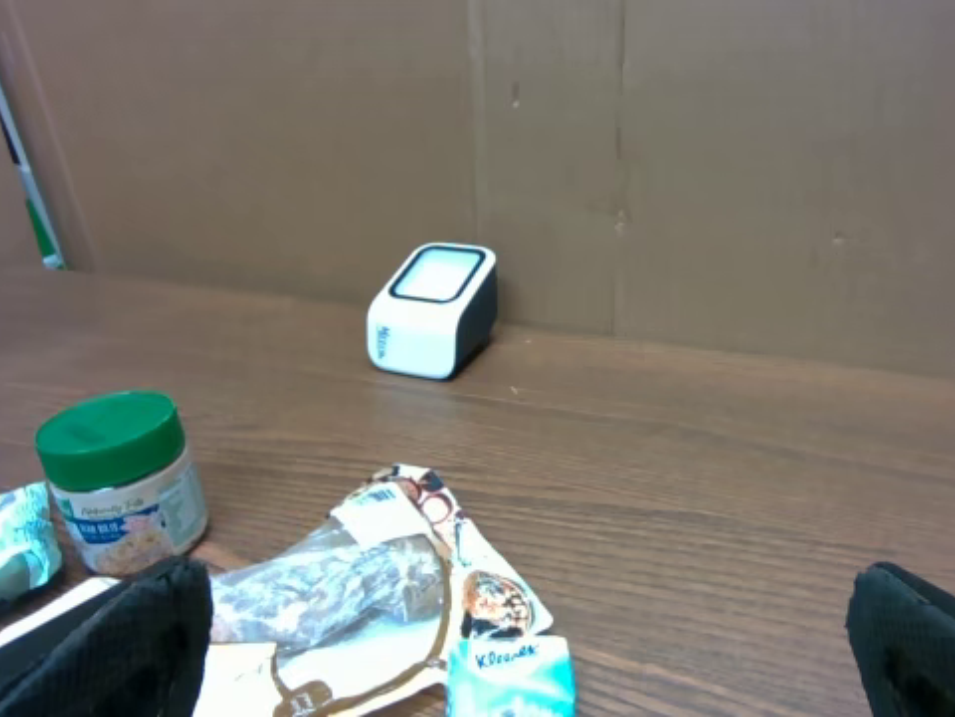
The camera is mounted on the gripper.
In end-effector coordinates, the vertical delta from the gripper's pointing axis to the teal pack at pixel 508,674 is 15.9 cm down.
The up/down move of the end effector in its own frame that lines it up with the packet at pixel 341,624 is 16.9 cm down.
For the fingers to line up with the jar, the hand should shift 22.3 cm left.
Measured against the claw, the teal pack at pixel 508,674 lies left.
